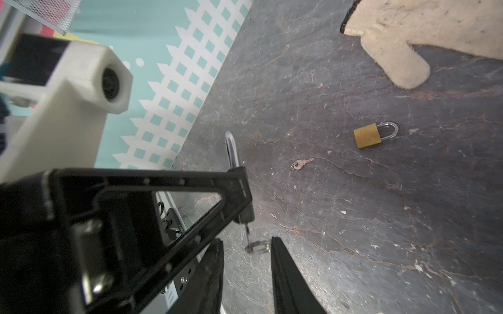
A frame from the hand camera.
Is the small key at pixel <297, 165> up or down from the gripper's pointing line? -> down
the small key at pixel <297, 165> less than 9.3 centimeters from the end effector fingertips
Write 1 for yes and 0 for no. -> 0
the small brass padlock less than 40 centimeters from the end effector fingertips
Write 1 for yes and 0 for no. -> 1
